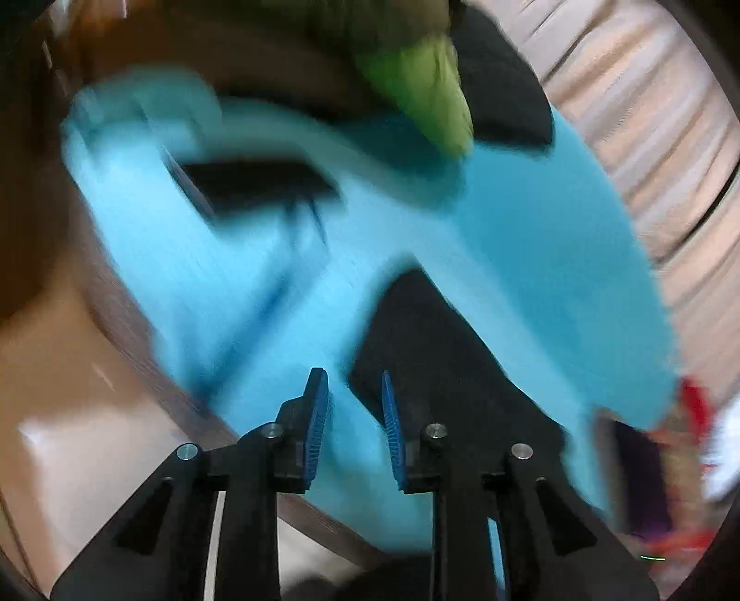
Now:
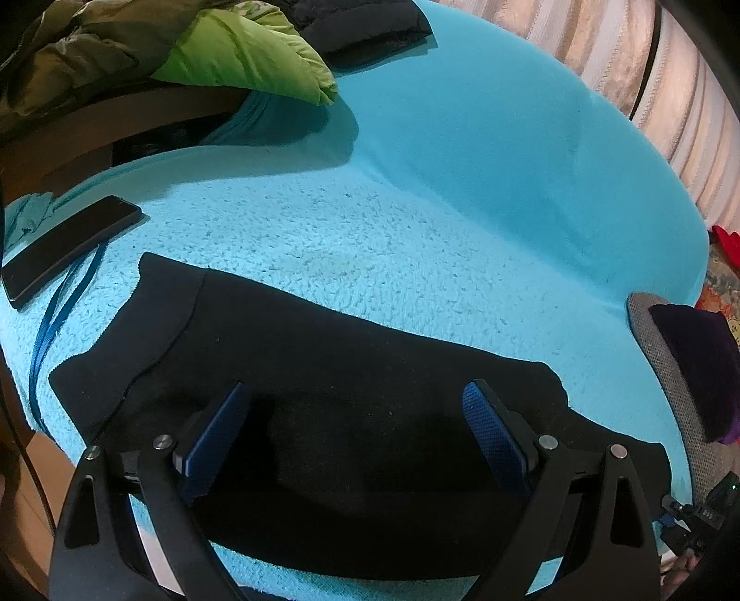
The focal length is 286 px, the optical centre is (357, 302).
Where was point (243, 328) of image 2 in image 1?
[473, 358]
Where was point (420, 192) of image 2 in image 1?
[484, 267]
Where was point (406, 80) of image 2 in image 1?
[515, 174]
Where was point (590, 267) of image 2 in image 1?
[576, 374]
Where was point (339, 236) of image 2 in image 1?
[460, 293]
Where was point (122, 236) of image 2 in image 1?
[328, 210]
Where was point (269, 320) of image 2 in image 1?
[482, 356]
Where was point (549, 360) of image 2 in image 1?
hidden
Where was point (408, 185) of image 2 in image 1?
[477, 258]
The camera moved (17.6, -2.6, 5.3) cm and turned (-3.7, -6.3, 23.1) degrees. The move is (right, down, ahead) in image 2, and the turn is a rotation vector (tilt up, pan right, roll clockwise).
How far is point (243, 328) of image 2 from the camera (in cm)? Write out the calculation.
Match in image 1: (473, 358)
Lens distortion: too large to triangulate
Estimated depth ≈ 13.9 cm
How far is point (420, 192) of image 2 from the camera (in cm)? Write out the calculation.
Match in image 1: (484, 267)
Lens distortion: too large to triangulate
Estimated depth ≈ 52.9 cm
